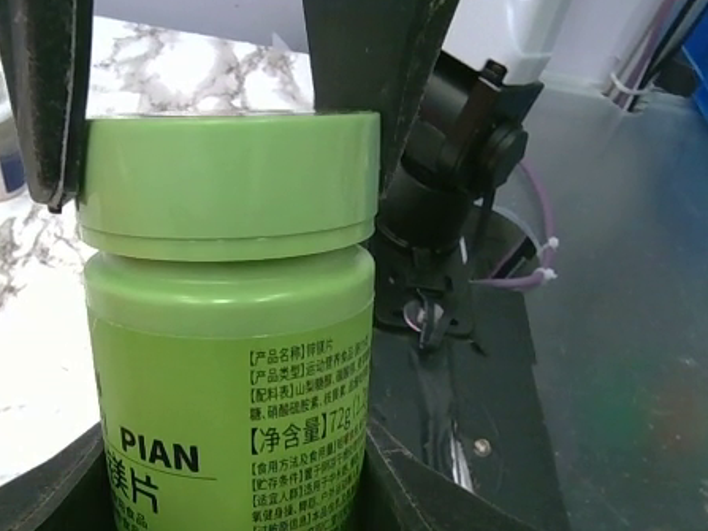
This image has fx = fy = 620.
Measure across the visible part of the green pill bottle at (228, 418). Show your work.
Actual size ≈ 4.4 cm
Edge pixels: (103, 418), (366, 418)
Size in pixels = 366 - 103 = 263 px
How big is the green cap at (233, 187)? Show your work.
Actual size ≈ 4.2 cm
Edge pixels: (83, 187), (376, 187)
Size in pixels = 376 - 83 = 293 px
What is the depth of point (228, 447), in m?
0.092
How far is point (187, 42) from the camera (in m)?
0.601
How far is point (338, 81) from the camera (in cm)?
10.9
